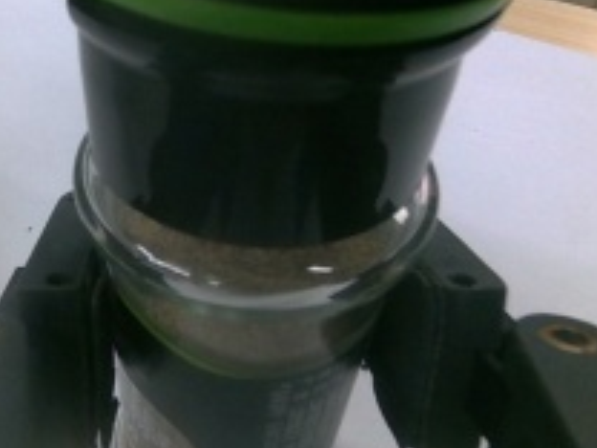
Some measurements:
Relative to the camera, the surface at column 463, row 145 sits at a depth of 21.4cm.
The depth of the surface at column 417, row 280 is 7.5cm.
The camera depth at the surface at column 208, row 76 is 4.1cm.
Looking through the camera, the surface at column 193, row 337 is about 6.2cm away.
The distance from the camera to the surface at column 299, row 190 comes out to 5.1cm.
